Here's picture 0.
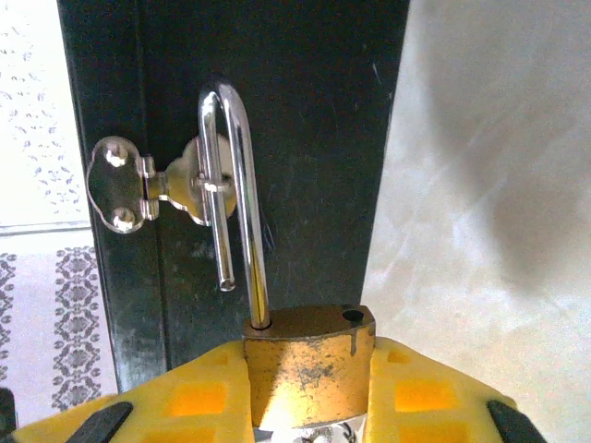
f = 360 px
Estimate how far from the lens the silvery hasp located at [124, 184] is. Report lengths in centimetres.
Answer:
7.8cm
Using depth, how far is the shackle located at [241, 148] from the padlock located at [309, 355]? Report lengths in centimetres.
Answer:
4.7cm
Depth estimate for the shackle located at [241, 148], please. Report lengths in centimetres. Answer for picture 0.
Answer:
7.7cm
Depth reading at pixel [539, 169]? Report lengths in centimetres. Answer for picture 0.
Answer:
7.2cm
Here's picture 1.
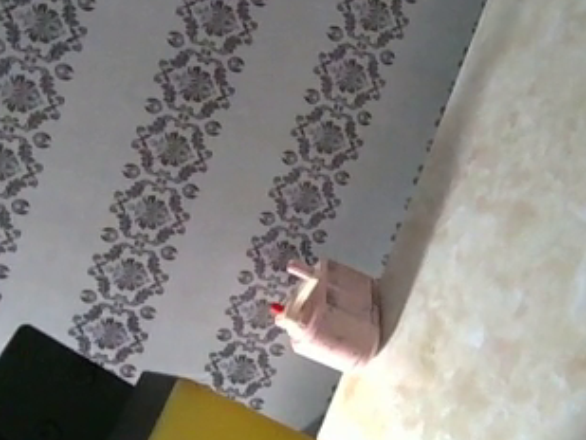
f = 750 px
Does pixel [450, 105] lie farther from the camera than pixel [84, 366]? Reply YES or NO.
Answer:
YES
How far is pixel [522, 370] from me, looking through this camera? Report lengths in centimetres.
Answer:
46.1cm
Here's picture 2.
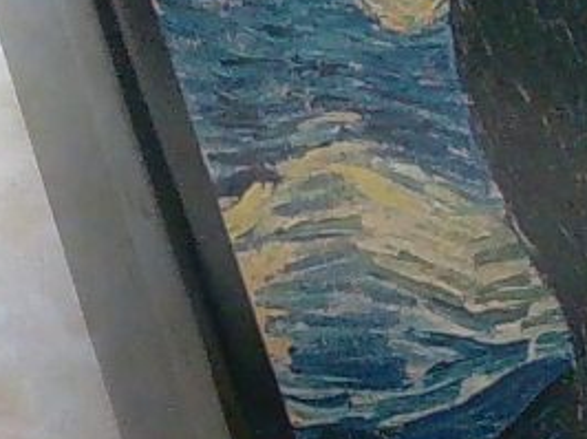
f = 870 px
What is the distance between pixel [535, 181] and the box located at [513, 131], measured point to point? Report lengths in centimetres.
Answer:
0.7cm
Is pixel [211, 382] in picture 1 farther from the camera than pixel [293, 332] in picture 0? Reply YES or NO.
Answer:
YES
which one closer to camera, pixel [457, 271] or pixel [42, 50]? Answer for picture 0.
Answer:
pixel [457, 271]
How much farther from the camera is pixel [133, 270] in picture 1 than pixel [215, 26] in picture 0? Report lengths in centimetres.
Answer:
59.7cm
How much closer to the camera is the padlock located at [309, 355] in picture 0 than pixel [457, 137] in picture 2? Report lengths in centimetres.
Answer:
2.1cm
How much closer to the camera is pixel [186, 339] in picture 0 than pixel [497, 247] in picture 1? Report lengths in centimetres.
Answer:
40.7cm
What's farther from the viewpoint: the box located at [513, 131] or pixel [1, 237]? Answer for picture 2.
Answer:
pixel [1, 237]
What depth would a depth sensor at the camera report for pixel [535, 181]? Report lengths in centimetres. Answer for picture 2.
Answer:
10.4cm
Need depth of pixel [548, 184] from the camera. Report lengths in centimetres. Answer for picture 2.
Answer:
10.4cm
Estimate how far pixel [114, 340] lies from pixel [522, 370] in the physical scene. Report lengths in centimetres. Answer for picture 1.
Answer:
37.9cm
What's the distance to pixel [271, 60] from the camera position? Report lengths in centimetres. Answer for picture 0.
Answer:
8.9cm
